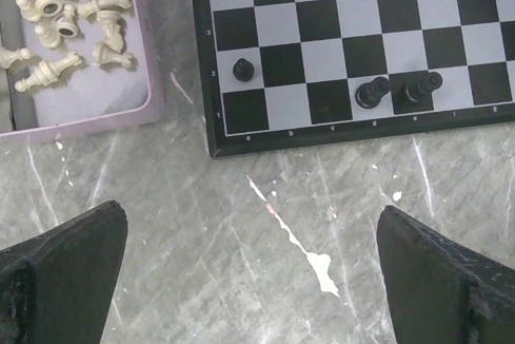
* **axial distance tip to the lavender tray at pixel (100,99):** 6.9 inches
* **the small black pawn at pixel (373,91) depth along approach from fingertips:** 6.2 inches
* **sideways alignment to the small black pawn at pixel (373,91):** 3.1 inches right
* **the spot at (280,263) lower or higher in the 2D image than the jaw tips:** lower
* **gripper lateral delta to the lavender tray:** 4.9 inches left
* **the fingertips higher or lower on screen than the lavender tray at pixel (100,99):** lower
